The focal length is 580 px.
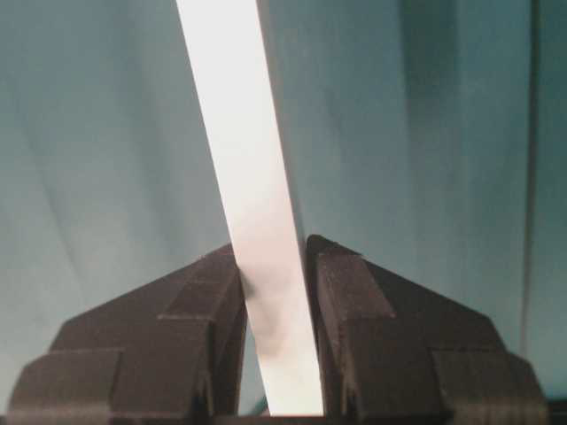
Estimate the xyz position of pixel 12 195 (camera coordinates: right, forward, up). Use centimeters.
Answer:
(-19.1, 41.2, 1.8)

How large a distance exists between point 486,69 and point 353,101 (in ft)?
0.281

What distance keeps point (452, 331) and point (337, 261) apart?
0.042 meters

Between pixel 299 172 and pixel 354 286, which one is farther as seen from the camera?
pixel 299 172

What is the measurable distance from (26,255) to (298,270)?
36.8 centimetres

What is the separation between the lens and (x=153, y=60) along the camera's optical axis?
372 millimetres

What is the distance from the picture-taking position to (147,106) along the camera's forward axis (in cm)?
38.5

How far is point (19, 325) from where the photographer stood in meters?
0.463

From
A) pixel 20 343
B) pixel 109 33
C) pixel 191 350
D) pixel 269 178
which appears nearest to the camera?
pixel 191 350

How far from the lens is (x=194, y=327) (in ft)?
0.303

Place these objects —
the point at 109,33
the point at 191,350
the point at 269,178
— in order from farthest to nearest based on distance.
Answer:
1. the point at 109,33
2. the point at 269,178
3. the point at 191,350

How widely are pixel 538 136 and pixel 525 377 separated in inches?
13.03

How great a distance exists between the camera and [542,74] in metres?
0.355

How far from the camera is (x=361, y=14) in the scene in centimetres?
35.8

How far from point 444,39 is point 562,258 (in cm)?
17.7

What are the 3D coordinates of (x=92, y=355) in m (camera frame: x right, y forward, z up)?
(-0.026, 0.080, -0.019)

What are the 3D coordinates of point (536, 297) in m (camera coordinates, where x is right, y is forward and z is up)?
(0.190, 0.425, -0.056)

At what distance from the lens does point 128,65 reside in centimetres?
37.3

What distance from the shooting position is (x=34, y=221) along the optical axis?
0.421 metres

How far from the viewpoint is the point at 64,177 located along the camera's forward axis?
1.333ft

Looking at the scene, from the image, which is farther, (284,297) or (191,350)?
(284,297)

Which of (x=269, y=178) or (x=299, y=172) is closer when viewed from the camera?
(x=269, y=178)

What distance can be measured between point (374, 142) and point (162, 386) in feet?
1.094
